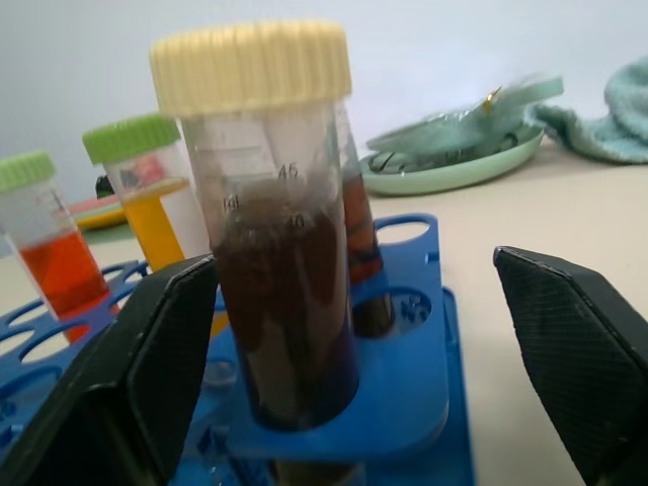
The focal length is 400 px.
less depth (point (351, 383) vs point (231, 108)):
Point (231, 108)
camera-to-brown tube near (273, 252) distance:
7.0 centimetres
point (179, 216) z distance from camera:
15.9 centimetres
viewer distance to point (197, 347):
8.1 centimetres
